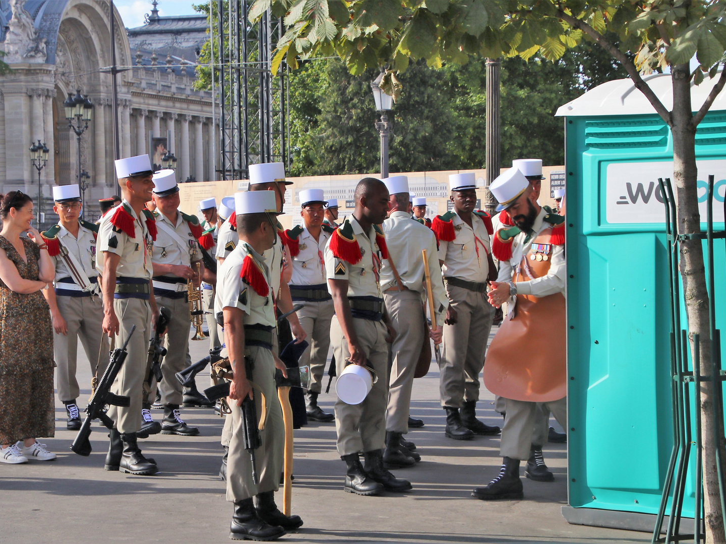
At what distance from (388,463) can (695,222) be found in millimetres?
3347

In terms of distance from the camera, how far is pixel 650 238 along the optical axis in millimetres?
5201

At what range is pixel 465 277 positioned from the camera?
8.56 m

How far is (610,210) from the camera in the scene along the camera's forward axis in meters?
5.28

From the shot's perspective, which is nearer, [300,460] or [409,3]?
[409,3]

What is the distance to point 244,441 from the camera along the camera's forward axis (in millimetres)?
5192

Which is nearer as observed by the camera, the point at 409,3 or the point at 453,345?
the point at 409,3

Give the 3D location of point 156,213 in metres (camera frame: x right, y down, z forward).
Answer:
(-1.80, -0.51, 8.66)

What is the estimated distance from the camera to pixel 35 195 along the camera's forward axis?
194 ft

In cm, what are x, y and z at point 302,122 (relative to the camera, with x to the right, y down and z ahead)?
(-247, -613, 4109)

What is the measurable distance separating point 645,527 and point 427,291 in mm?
2407

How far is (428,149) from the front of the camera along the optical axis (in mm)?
35168

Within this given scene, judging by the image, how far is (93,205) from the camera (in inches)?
2585

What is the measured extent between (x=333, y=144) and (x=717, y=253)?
31.2 metres

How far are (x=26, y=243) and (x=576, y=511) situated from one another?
4196 millimetres

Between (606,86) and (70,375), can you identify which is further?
(70,375)

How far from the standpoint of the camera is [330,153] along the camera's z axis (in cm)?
3620

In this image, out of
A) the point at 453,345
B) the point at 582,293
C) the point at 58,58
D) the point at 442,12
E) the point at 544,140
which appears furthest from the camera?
the point at 58,58

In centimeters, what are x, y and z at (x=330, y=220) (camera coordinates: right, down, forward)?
(-52, -84, 1629)

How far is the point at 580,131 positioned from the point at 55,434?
502cm

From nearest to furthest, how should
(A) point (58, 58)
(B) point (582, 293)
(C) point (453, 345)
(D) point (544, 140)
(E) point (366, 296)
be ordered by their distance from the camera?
(B) point (582, 293), (E) point (366, 296), (C) point (453, 345), (D) point (544, 140), (A) point (58, 58)

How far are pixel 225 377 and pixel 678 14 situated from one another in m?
2.80

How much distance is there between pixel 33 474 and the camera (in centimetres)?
677
